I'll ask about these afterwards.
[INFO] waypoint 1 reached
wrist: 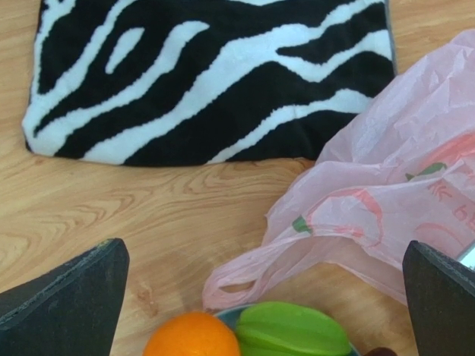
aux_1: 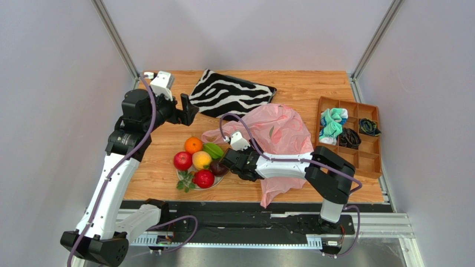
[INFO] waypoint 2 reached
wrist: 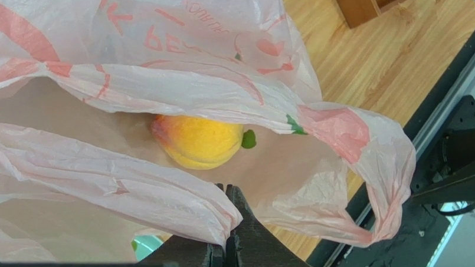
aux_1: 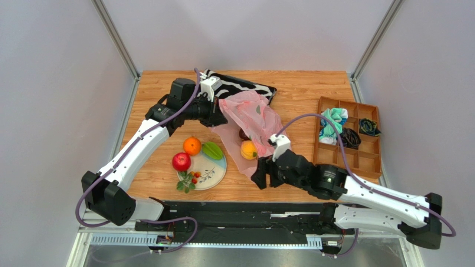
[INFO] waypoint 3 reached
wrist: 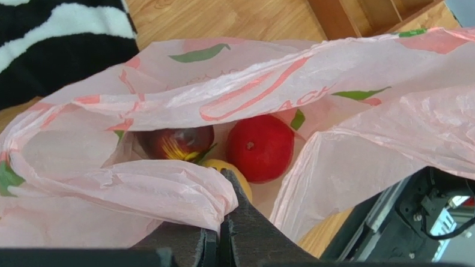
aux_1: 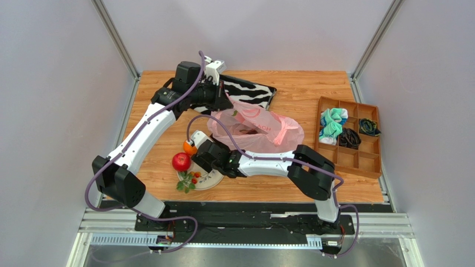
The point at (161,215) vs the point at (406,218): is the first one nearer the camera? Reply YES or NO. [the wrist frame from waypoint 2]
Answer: YES
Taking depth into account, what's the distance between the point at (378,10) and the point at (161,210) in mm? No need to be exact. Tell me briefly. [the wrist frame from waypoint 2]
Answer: Looks like 453 mm.
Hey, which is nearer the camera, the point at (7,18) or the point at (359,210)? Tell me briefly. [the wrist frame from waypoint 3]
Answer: The point at (7,18) is the nearer one.
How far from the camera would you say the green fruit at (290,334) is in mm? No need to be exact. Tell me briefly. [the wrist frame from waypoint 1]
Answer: About 393 mm.
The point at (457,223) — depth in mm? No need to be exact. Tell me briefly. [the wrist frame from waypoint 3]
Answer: Maybe 616 mm.
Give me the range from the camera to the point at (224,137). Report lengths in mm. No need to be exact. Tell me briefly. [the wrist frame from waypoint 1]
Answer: Roughly 485 mm.
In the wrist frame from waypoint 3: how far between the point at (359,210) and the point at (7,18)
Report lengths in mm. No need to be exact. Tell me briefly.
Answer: I'd say 476 mm.
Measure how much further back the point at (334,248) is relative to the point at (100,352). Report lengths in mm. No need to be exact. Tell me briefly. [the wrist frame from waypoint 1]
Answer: Roughly 315 mm farther from the camera.
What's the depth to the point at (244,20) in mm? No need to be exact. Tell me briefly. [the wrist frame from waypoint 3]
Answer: I'd estimate 484 mm.
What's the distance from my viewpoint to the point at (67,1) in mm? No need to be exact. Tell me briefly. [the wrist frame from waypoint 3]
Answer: Estimated at 364 mm.
